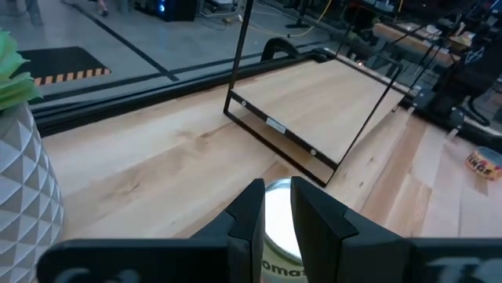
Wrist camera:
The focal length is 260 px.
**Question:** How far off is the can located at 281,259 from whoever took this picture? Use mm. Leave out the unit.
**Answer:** 157

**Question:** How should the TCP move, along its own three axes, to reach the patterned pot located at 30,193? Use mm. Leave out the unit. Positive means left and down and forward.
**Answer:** (+152, +29, +42)

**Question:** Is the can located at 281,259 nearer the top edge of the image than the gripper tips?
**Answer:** no

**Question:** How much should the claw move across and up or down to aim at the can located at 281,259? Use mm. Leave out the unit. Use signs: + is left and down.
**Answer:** (-7, +66)

